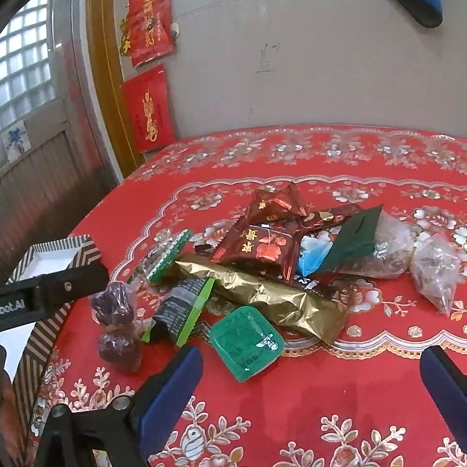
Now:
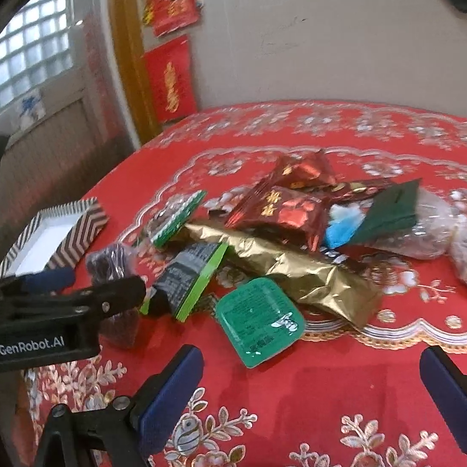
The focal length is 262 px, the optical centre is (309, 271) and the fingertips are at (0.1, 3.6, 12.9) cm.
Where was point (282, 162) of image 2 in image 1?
[257, 197]
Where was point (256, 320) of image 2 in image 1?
[243, 342]
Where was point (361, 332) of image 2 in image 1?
[332, 346]
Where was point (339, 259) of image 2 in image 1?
[311, 284]
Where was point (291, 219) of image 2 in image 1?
[267, 254]
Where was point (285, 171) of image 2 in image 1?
[260, 205]
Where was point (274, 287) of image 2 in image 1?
[256, 313]
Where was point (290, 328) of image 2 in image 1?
[272, 347]
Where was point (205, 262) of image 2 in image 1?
[197, 295]
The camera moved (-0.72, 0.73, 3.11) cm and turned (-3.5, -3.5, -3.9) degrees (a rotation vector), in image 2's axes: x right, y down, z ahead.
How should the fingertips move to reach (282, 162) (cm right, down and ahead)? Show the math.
Same point in image 1: (257, 197)
Lens distortion: too large to triangulate
Depth ≈ 26.3 cm
Right of the camera ≈ -2.9 cm
Down from the camera ≈ -11.7 cm
Offset = (right, down, depth) - fingertips = (-2.9, -11.7, 26.3) - (0.1, 3.6, 12.9) = (-3.0, -15.3, 13.4) cm
Is that point where the fingertips would close? no
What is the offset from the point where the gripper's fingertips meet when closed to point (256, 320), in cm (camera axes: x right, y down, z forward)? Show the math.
Same point in image 1: (243, 342)
Lens distortion: small
Without the rotation = (243, 342) rotated by (3.5, 3.5, 3.9) degrees = (257, 320)
Parallax in x = 257 - 256 = 1 px, too small to triangulate
Depth ≈ 15.2 cm
Right of the camera = (x - centre x) · depth / focal length = (256 - 309) · 15.2 / 262 = -3.1 cm
Down from the camera = (y - centre y) · depth / focal length = (320 - 271) · 15.2 / 262 = 2.8 cm
Offset = (right, down, depth) - fingertips = (-3.1, 2.8, 15.2) - (0.1, 3.6, 12.9) = (-3.2, -0.8, 2.3) cm
Is that point where the fingertips would close? no
